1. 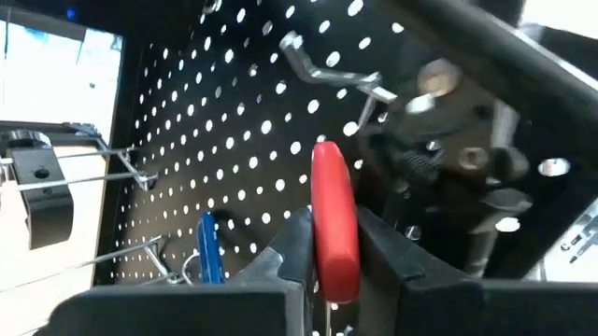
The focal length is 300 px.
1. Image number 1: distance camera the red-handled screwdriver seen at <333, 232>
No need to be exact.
3 inches
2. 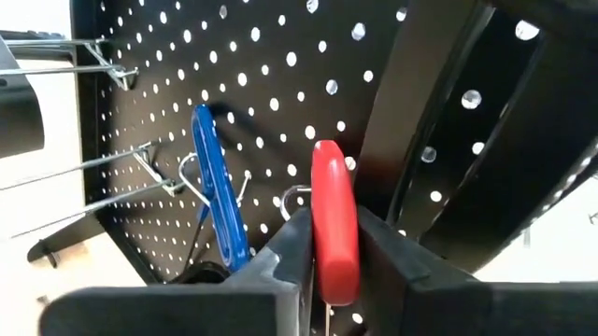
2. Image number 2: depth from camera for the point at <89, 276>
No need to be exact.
13 inches
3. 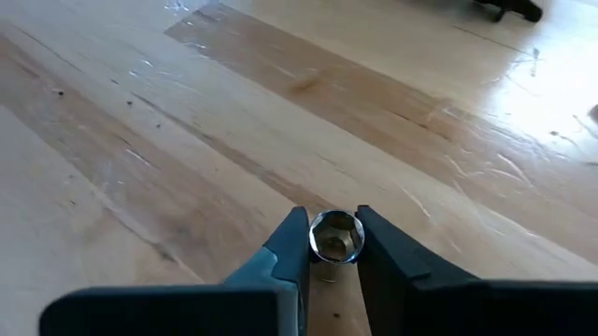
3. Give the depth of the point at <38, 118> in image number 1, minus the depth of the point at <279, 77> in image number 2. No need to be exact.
20 inches
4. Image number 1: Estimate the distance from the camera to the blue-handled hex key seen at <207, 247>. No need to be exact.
8 inches
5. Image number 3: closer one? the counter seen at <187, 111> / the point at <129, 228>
the point at <129, 228>
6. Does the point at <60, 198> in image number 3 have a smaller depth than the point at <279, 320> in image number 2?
no
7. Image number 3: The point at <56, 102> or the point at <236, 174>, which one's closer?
the point at <236, 174>
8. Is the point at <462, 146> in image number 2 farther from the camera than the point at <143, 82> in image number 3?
no
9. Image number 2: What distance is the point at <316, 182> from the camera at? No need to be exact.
4 inches
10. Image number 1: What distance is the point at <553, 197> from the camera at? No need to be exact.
4 inches
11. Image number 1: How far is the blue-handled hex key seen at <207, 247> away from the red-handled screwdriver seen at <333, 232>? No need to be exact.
5 inches
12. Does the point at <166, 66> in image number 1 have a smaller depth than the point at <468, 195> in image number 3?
no
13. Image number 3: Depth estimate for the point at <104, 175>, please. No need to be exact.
5 inches
